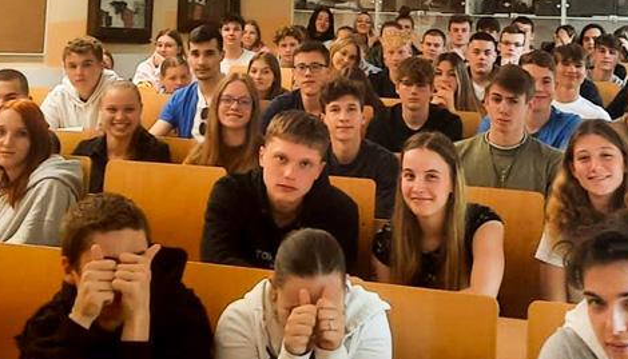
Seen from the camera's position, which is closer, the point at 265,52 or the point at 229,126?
the point at 229,126

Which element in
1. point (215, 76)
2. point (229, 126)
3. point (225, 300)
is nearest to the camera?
point (225, 300)

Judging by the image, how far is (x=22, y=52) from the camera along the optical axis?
257 inches

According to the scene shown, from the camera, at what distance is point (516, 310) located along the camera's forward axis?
277cm

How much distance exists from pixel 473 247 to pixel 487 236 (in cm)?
5

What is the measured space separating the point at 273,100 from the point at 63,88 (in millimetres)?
1188

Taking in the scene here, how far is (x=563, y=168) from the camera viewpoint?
2.52 m

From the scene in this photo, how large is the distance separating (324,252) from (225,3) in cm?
808

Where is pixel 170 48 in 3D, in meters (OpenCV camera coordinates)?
(-0.99, -0.90, 5.84)

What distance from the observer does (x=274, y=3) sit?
31.9ft

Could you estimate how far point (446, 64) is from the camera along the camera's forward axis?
4.76 m

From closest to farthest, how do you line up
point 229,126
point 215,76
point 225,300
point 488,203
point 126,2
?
point 225,300 → point 488,203 → point 229,126 → point 215,76 → point 126,2

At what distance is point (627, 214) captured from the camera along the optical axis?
1654 mm

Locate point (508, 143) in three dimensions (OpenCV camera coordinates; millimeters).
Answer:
(759, -142, 3300)

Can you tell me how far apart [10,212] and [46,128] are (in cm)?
31

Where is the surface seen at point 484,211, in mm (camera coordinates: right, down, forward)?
(507, 94, 2532)

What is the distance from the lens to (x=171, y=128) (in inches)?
178

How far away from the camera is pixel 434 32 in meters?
6.15

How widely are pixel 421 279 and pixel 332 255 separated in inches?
28.3

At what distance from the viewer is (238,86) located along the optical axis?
346 cm

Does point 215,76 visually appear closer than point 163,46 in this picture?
Yes

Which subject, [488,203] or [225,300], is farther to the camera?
[488,203]

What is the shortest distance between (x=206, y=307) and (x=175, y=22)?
685 cm
